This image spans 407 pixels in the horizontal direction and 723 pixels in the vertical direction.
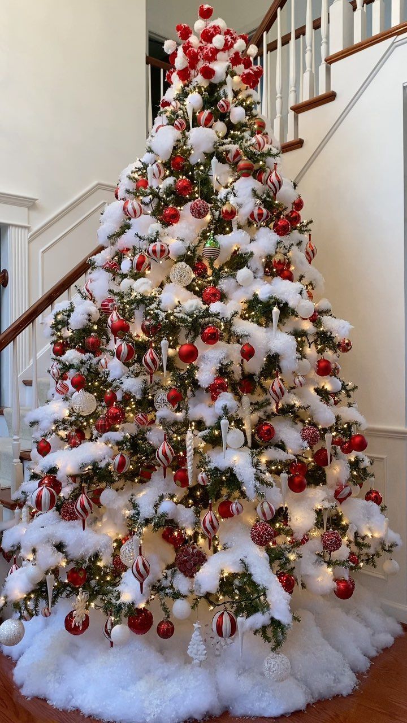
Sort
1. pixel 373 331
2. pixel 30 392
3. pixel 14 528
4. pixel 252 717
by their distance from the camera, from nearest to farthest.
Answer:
pixel 252 717 < pixel 14 528 < pixel 373 331 < pixel 30 392

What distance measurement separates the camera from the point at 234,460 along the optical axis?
6.41ft

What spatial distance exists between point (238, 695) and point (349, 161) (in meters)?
2.52

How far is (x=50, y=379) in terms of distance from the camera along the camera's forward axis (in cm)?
317

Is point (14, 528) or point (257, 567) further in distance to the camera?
point (14, 528)

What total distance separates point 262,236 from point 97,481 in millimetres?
1202

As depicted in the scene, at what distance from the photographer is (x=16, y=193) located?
373 centimetres

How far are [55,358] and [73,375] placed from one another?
124 mm

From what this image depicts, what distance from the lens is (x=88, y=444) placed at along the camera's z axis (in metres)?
2.17

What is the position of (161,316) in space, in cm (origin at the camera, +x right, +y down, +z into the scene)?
(-16, -17, 208)

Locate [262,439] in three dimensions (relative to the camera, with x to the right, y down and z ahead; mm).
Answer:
(226, 297, 2061)

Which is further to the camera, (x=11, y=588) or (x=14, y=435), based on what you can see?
(x=14, y=435)

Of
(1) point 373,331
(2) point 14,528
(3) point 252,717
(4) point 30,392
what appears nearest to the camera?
(3) point 252,717

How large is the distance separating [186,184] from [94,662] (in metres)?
1.92

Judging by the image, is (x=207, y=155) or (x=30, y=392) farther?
(x=30, y=392)

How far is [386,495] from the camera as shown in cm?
268

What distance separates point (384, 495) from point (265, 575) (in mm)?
1096

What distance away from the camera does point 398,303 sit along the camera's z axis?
2.64 meters

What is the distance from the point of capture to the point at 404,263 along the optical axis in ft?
8.59

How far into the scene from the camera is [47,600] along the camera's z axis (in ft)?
6.84

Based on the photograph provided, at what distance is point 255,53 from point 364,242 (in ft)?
3.46

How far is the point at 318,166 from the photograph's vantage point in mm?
2998

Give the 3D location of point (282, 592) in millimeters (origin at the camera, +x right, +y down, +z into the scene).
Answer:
(266, 780, 1818)
